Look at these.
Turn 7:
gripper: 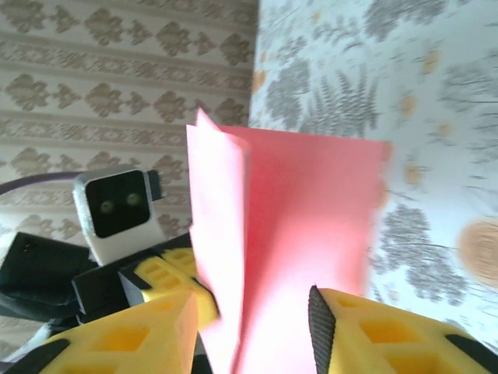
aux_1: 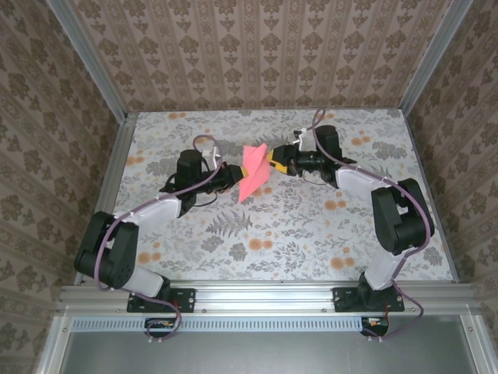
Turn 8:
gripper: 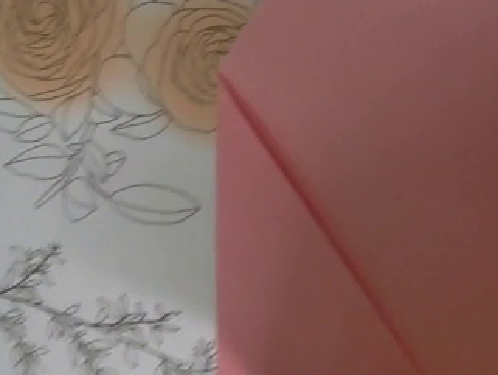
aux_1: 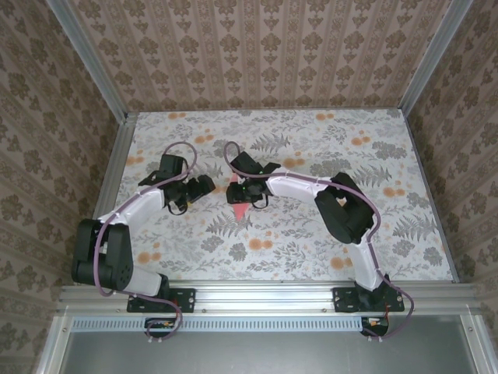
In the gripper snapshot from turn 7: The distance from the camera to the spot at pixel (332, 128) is 352 millimeters.
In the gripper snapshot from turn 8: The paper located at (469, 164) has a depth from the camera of 102 millimeters.
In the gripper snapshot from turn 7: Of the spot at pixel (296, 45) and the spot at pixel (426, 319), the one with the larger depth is the spot at pixel (296, 45).
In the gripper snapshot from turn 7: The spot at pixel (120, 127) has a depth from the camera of 640 millimeters.
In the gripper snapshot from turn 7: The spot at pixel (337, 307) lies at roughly 76 millimeters from the camera.
